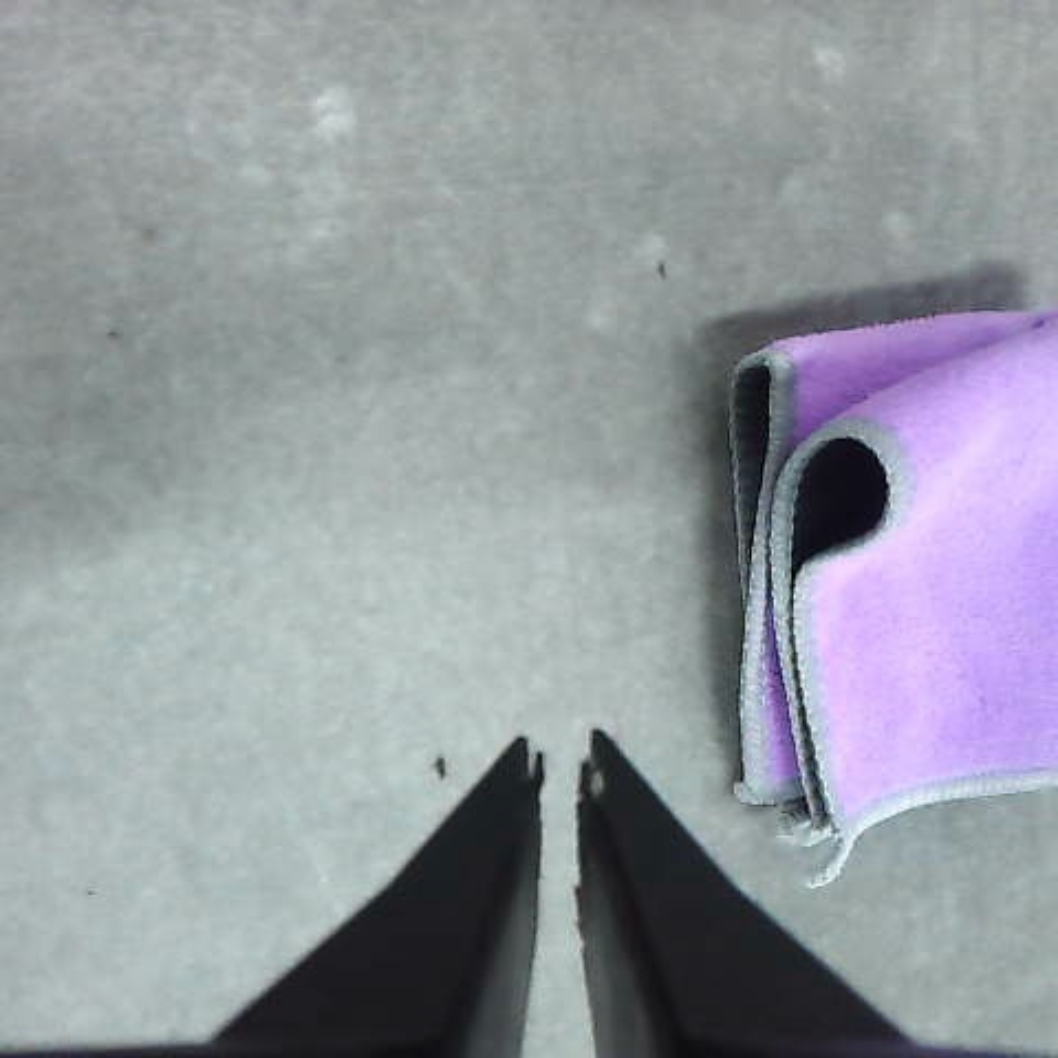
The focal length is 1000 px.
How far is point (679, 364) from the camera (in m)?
0.242
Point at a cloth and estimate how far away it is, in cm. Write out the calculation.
Location: (937, 468)
Opposite edges: (933, 318), (939, 798)
Size in the image = √((939 - 933)² + (798 - 318)²) = 480 px
True size ≈ 13.0 cm
Distance = focal length · true size / size in the image = 1000 · 13.0 / 480 = 27.1 cm
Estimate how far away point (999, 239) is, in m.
0.281
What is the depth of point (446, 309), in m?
0.216
